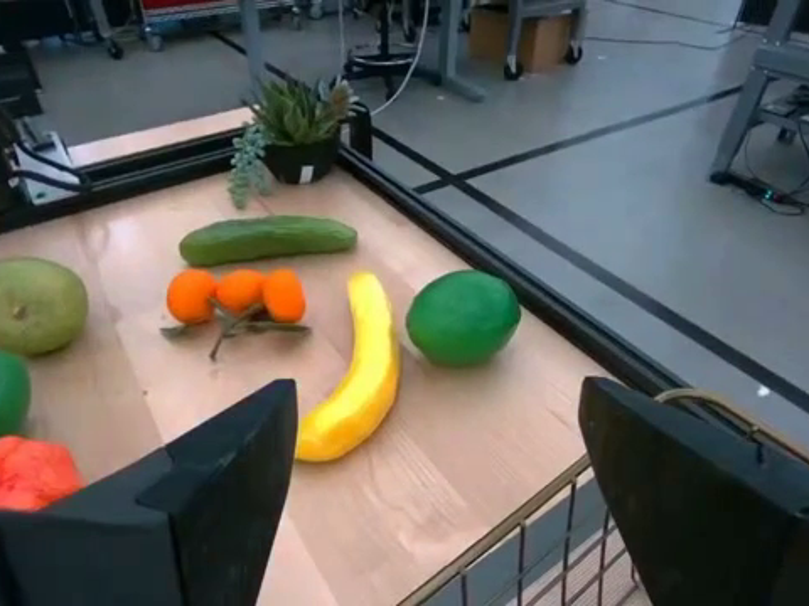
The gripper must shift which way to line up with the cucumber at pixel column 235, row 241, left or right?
left
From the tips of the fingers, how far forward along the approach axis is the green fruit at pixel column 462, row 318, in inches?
10.0
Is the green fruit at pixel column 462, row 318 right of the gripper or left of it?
right
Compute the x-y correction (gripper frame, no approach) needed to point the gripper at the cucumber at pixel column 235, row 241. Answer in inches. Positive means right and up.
-5.9, -2.5
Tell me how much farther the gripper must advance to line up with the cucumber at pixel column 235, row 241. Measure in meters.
0.390
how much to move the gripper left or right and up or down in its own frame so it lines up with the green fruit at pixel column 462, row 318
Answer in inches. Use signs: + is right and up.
1.7, -3.4
